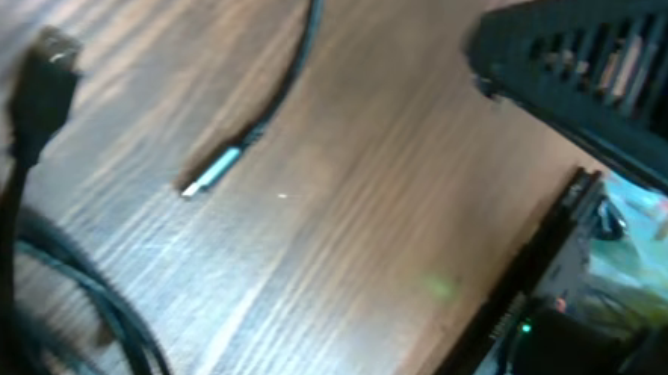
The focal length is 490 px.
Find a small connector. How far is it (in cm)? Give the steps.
Position in the image: (43, 92)
Endpoints: (23, 163), (61, 32)
Size in pixels = sqrt((61 - 23)^2 + (163 - 32)^2) = 136 px
True size ≈ 4.3 cm
Distance = focal length * true size / size in pixels = 490 * 4.3 / 136 = 15.5 cm
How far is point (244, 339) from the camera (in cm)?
24.8
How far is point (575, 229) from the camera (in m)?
0.388
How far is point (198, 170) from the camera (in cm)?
20.1
